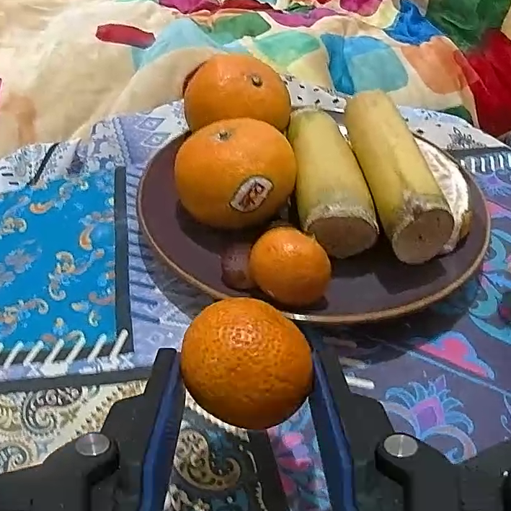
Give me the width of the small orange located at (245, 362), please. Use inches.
1.4 in
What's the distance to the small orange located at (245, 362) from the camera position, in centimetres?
10.4 cm
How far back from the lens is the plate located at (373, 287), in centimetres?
19.8 cm
